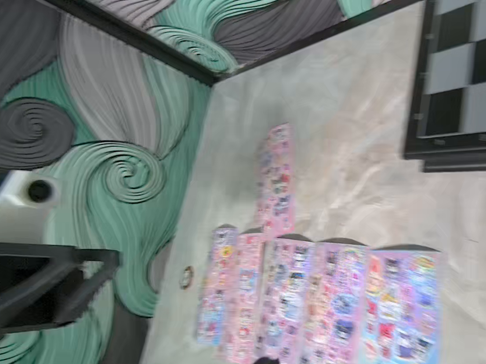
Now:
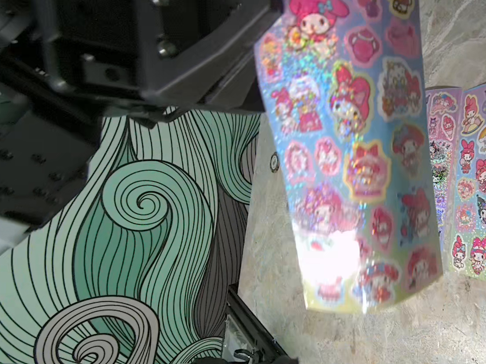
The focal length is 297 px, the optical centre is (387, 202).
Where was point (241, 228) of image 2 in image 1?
[136, 348]
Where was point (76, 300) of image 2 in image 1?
out of view
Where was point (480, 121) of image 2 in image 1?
[382, 285]
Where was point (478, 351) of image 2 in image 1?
out of view
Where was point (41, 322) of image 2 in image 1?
out of view
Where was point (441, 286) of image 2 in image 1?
out of view
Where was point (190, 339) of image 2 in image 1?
out of view
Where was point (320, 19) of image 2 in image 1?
moved
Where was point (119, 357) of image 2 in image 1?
out of view
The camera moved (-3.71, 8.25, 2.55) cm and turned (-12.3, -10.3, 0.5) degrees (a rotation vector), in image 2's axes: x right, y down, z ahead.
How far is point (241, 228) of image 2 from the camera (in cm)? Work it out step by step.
In image 1: (136, 348)
Lens distortion: small, but non-square pixels can throw off triangulation
Depth by eye ≈ 75.5 cm
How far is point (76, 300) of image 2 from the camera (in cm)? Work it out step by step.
In image 1: out of view, so can't triangulate
Depth by eye ≈ 57.2 cm
